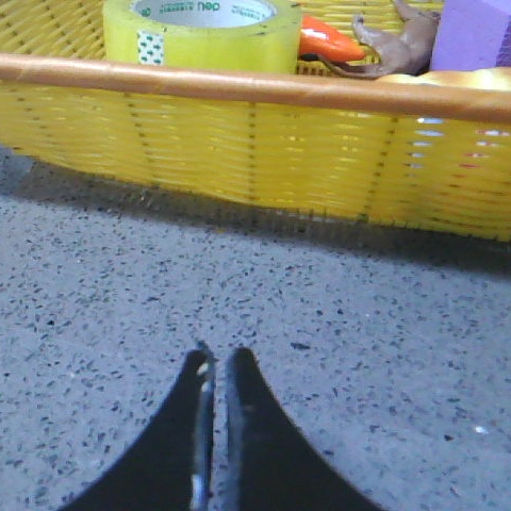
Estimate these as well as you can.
alignment offset from the gripper's centerline to the yellow basket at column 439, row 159: right: 3.0 inches; up: 1.4 inches
the purple block up/down from approach axis (gripper frame): up: 3.0 inches
fingertip offset to the tape at column 202, row 34: left: 0.2 inches; up: 3.0 inches; forward: 6.8 inches
the yellow basket forward separation from fingertips along the gripper's axis: 2.9 inches
L/R offset from the gripper to the purple block: right: 5.8 inches
